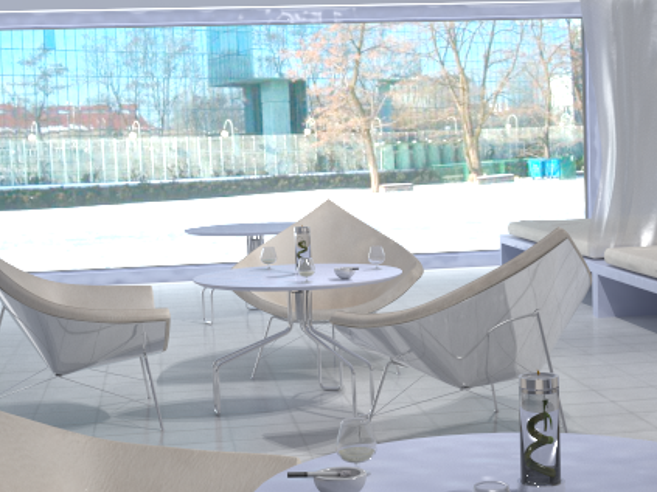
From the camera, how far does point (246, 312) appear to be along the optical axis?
8413mm

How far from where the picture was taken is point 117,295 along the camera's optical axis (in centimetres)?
580

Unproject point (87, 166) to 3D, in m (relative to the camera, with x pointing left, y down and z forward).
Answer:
(2.04, -0.67, 11.79)

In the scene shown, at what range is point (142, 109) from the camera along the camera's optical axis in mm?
11807

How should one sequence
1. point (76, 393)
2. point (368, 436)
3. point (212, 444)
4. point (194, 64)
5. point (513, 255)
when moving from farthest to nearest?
point (194, 64) > point (513, 255) > point (76, 393) > point (212, 444) > point (368, 436)

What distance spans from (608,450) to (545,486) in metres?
0.33

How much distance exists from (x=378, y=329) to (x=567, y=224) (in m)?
4.88

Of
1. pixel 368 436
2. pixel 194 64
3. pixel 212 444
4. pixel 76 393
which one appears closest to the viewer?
pixel 368 436

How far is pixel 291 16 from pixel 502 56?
2611mm

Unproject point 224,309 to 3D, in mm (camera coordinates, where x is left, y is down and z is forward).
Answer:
(645, 397, 8600)

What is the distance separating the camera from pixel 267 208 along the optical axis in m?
12.0

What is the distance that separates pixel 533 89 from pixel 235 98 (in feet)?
8.67

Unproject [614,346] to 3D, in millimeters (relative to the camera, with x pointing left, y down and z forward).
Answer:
(-1390, 491, 6639)

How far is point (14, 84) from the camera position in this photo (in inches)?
459

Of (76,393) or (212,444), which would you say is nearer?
(212,444)

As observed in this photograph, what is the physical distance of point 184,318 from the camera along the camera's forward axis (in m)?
8.24

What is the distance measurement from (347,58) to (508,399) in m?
6.90

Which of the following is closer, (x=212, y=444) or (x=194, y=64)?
(x=212, y=444)

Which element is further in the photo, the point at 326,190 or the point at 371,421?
the point at 326,190

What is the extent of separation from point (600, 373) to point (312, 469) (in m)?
3.84

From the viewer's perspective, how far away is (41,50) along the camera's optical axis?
38.3ft

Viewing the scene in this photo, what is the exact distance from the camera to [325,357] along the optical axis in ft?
21.8

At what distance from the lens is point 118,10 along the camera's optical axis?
10.1 metres
